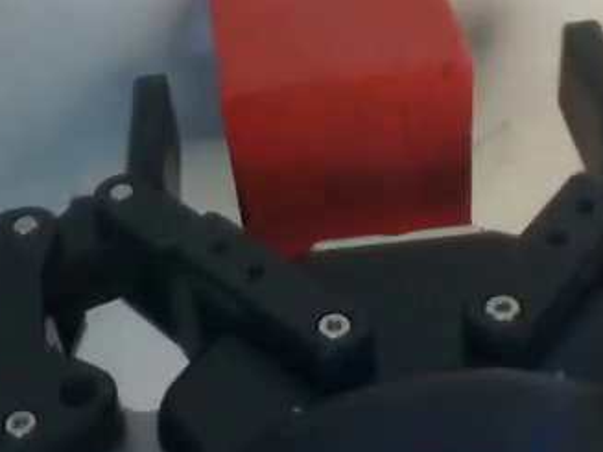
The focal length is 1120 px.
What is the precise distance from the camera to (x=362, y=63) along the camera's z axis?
0.720 feet

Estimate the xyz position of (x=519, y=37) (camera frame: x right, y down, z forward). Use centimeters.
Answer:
(5.2, -4.5, 27.7)

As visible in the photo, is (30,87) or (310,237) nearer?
(310,237)

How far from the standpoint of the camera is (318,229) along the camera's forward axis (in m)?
0.240

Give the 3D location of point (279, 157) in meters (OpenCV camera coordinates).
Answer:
(-0.004, -0.014, 0.226)

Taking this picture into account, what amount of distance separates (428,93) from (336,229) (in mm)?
37

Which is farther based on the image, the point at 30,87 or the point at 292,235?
the point at 30,87

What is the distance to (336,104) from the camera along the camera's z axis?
220mm

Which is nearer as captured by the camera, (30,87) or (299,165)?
(299,165)

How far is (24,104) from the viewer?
272 millimetres

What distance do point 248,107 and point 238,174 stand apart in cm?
1.6

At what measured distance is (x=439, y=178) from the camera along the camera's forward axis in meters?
0.235

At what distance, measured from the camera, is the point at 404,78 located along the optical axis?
0.219 meters

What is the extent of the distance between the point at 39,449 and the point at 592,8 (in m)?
0.185

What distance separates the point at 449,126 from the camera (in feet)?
0.744

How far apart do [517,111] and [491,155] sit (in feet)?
0.048

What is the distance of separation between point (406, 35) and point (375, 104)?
1.6 centimetres

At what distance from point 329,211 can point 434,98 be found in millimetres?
33

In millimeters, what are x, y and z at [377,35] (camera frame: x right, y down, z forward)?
(15, -38, 226)

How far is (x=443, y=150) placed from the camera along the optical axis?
23.0 cm

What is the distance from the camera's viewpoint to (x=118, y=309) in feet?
1.055
